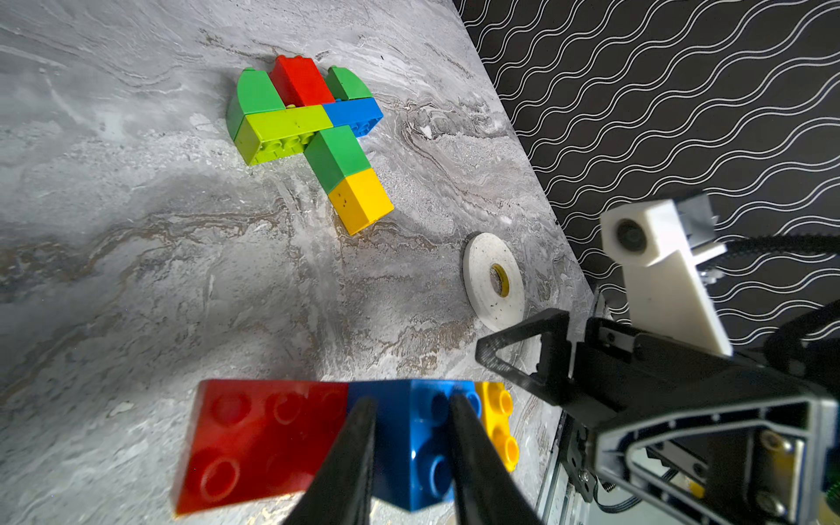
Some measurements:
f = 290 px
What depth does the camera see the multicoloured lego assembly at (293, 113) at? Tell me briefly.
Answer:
Somewhere near 0.203 m.
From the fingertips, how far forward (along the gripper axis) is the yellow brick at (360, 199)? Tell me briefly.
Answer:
Around 0.152 m to go.
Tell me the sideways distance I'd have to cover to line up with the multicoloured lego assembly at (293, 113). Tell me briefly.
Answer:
0.083 m left, more or less.
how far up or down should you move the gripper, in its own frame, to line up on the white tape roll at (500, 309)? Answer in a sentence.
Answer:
You'd move 0.125 m down.
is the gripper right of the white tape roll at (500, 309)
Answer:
No.
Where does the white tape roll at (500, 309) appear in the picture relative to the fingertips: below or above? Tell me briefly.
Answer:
In the picture, the white tape roll at (500, 309) is above the fingertips.
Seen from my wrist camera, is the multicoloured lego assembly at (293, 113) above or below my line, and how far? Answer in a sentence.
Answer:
You need 0.074 m up.
